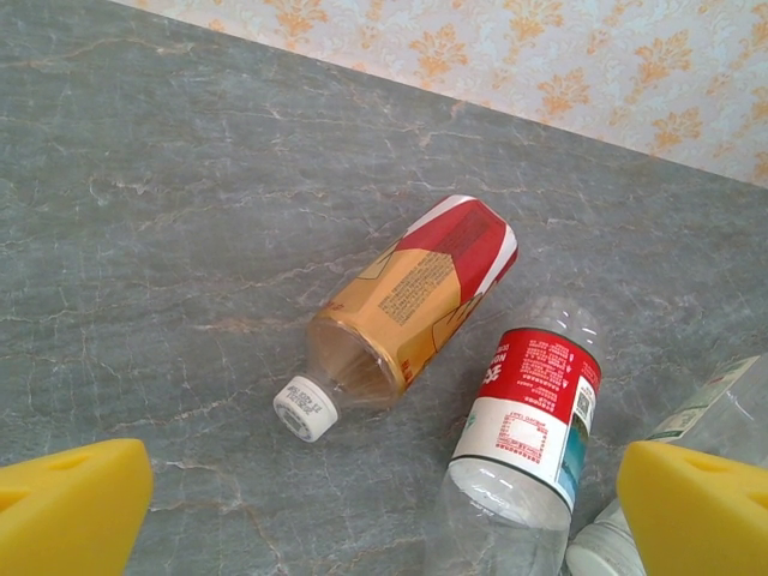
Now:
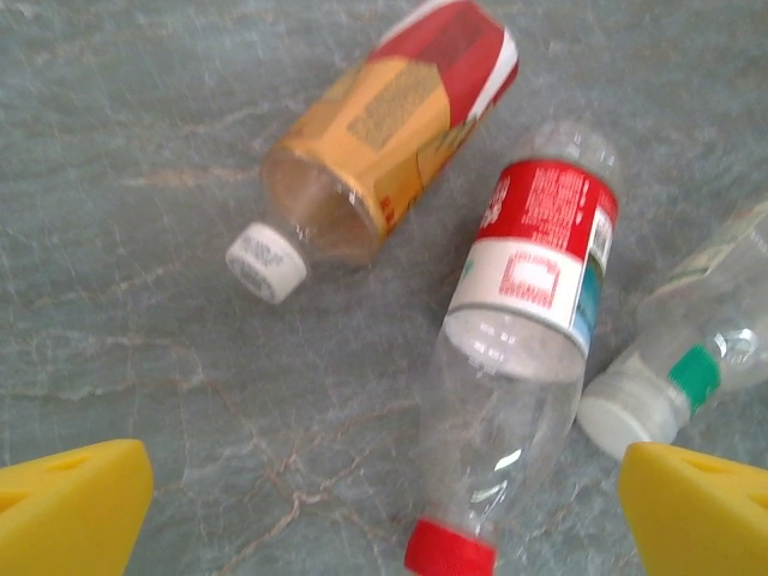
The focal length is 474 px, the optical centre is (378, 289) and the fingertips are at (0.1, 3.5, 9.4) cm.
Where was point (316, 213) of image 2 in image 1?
[349, 369]
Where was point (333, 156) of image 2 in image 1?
[366, 328]
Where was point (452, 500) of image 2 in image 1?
out of view
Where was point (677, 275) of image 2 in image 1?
[655, 435]
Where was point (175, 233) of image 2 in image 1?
[230, 372]
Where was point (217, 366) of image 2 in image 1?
[254, 493]
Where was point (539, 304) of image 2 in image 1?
[529, 459]
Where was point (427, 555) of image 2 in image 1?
out of view
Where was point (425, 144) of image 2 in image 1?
[439, 319]
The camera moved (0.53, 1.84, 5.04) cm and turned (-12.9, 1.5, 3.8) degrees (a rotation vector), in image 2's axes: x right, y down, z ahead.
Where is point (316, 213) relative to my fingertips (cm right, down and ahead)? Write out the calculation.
In image 1: (349, 369)
Lens distortion: small
With the camera's turn undone = (349, 369) rotated by (12.9, -1.5, -3.8) degrees = (339, 264)
Parallax in y = 264 - 213 = 51 px
Pixels from centre = 264 - 289 = -25 px
Depth = (focal length * move down - pixels from centre * move ahead) / parallax = (474 * 1.84 - (-25) * 5.04) / 51 = (872.16 - (-126)) / 51 = 998.16 / 51 = 19.6 cm
Right of the camera = (x - centre x) * depth / focal length = (316 - 378) * 19.6 / 474 = -2.6 cm
Down from the camera = (y - centre y) * depth / focal length = (213 - 289) * 19.6 / 474 = -3.1 cm
Offset = (right, down, depth) - fingertips = (-2.6, -3.1, 19.6) - (0.1, 3.5, 9.4) = (-2.7, -6.6, 10.2) cm
Is that point where the fingertips would close? no
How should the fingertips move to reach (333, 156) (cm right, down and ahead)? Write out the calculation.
In image 1: (366, 328)
Lens distortion: small
With the camera's turn undone = (366, 328) rotated by (12.9, -1.5, -3.8) degrees = (352, 222)
Parallax in y = 222 - 156 = 66 px
Pixels from centre = 222 - 289 = -67 px
Depth = (focal length * move down - pixels from centre * move ahead) / parallax = (474 * 1.84 - (-67) * 5.04) / 66 = (872.16 - (-337.68)) / 66 = 1209.84 / 66 = 18.3 cm
Right of the camera = (x - centre x) * depth / focal length = (333 - 378) * 18.3 / 474 = -1.7 cm
Down from the camera = (y - centre y) * depth / focal length = (156 - 289) * 18.3 / 474 = -5.1 cm
Offset = (right, down, depth) - fingertips = (-1.7, -5.1, 18.3) - (0.1, 3.5, 9.4) = (-1.8, -8.6, 8.9) cm
Is that point where the fingertips would close? no
